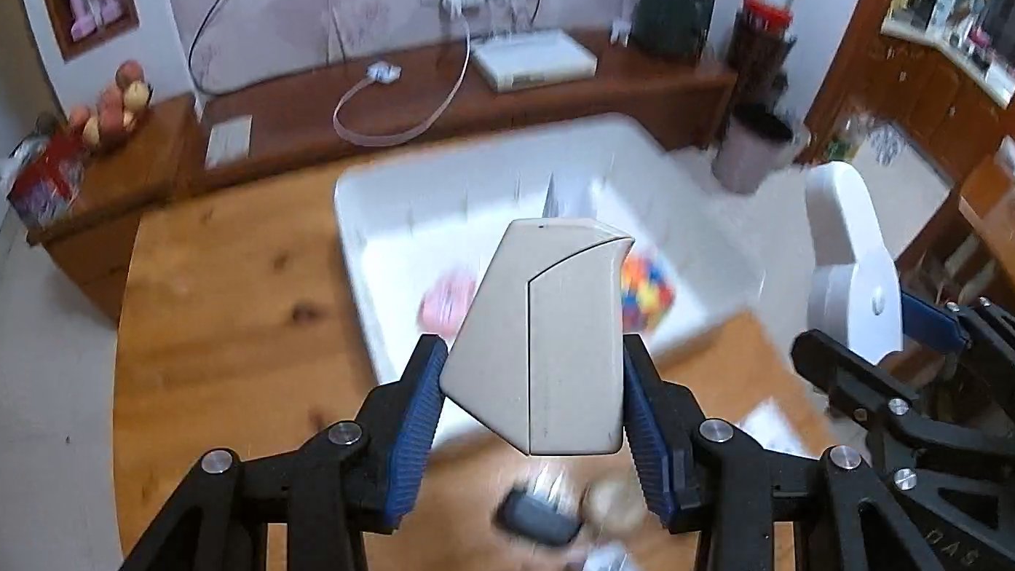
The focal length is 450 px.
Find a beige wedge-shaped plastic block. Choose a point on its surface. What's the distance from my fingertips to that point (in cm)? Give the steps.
Where the fingertips would meet: pixel (525, 349), depth ≈ 13.1 cm
Beige wedge-shaped plastic block: pixel (548, 336), depth ≈ 9.7 cm
Ahead = object depth - fingertip depth = 9.7 - 13.1 = -3.4 cm
Right of the fingertips ≈ 0.5 cm
Down from the fingertips ≈ -1.2 cm
Total distance = sqrt(ahead^2 + right^2 + down^2) = sqrt((-3.4)^2 + 0.5^2 + (-1.2)^2) = 3.6 cm
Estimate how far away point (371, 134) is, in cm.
98.9
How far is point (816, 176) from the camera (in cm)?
13.8
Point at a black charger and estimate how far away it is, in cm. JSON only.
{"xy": [537, 521], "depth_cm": 25.7}
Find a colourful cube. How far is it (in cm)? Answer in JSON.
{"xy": [646, 292], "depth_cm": 35.2}
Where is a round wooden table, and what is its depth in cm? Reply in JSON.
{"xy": [235, 328], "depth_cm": 34.4}
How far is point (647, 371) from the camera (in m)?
0.093
